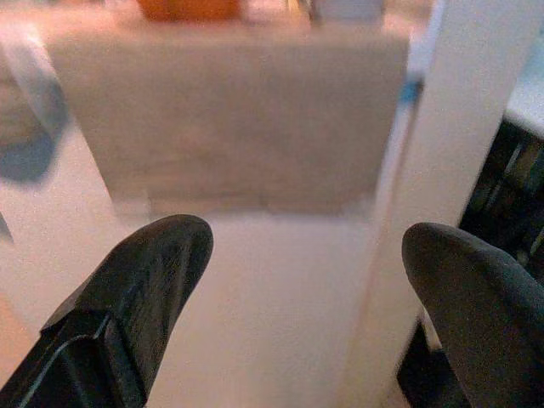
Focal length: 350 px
Query: Which is nearer to the camera, would you say: the spot at (205, 92) or the spot at (337, 180)? Tell me briefly.
Result: The spot at (205, 92) is closest.
Query: Estimate the camera's range to the spot at (155, 257). [centimetres] Tell me briefly.
Result: Its depth is about 7.2cm.
Query: Pick the farther one: the spot at (352, 293) or the spot at (324, 228). Tell me briefly.
Result: That would be the spot at (352, 293).
Query: Judging from the image, how far is the spot at (324, 228) from the spot at (205, 92), in centimetres? Tell me briefly.
Result: About 23.5cm, straight-line.
Query: Please compare the spot at (161, 342) and the spot at (374, 297) and say which is nearer to the camera. Tell me briefly.
Result: Going with the spot at (161, 342).
Query: Estimate, in the real 3D scene, the distance from the spot at (337, 180) to the spot at (155, 257). [centimetres] Tell me briefly.
Result: My estimate is 36.2cm.
